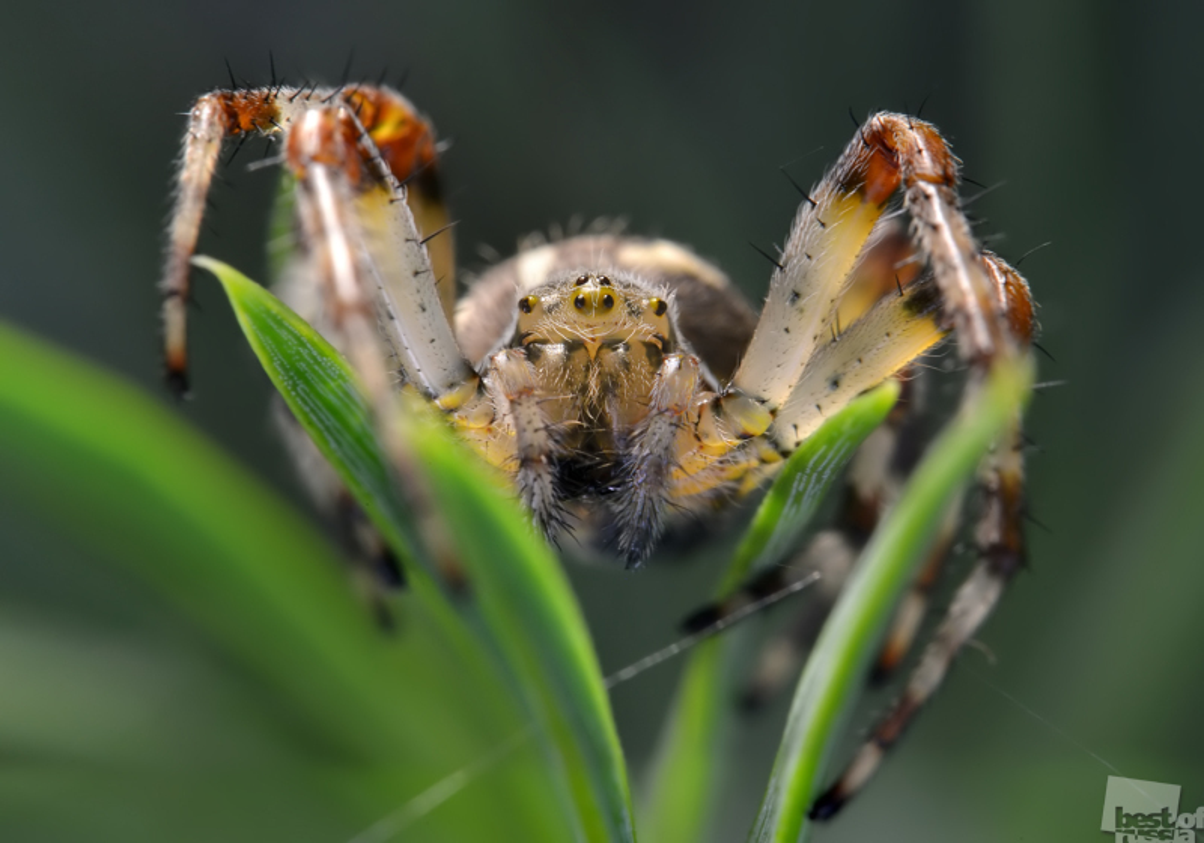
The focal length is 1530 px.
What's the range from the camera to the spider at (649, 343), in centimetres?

2.5 centimetres.

